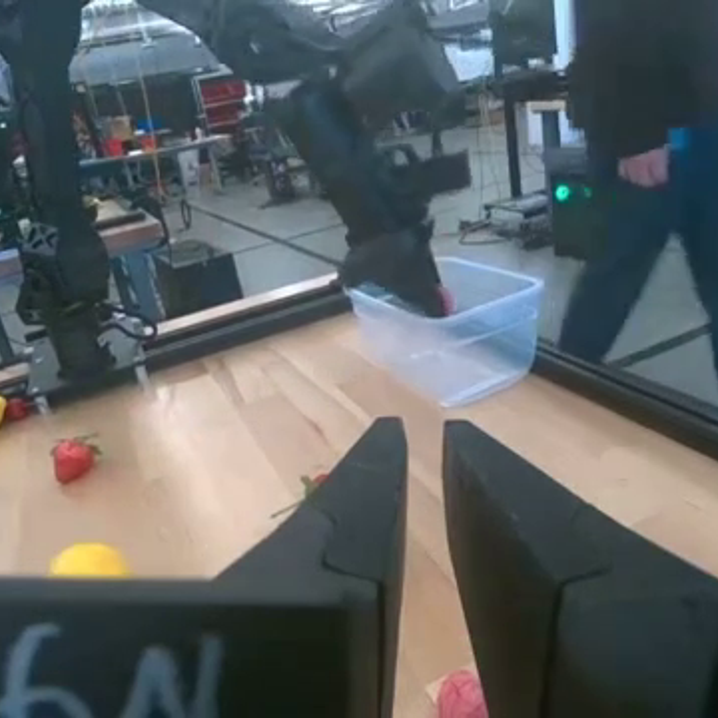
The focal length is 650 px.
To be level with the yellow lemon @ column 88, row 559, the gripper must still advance 22.1 centimetres.
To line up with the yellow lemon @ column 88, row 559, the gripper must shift left.
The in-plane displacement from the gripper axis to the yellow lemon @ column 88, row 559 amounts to 17.6 centimetres to the left and 19.2 centimetres down.
